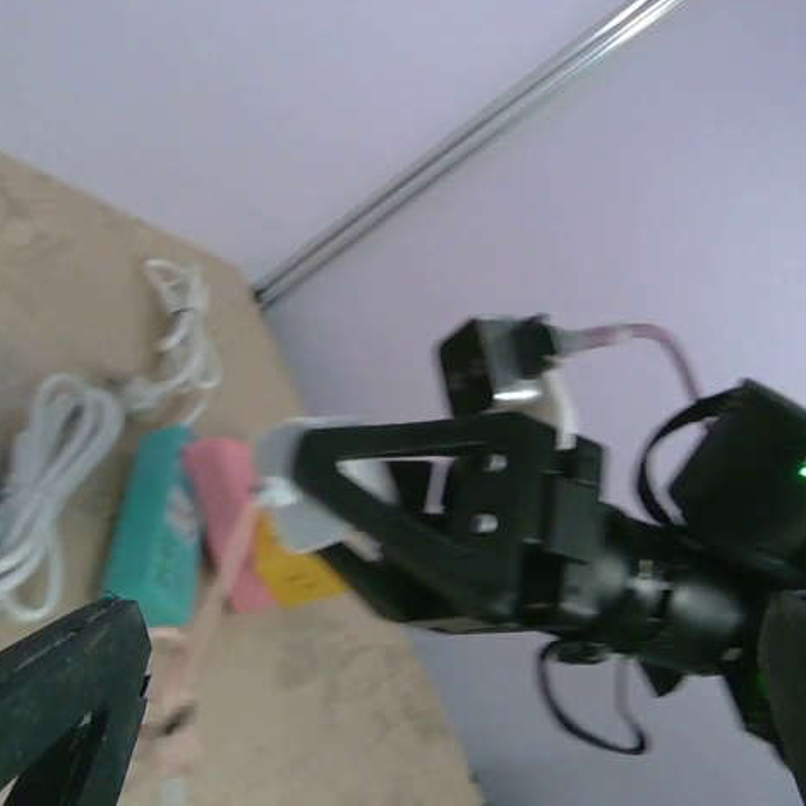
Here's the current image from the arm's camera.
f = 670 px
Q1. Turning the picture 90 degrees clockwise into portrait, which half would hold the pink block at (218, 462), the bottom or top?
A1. top

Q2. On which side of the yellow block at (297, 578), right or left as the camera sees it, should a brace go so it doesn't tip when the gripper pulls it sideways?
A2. right

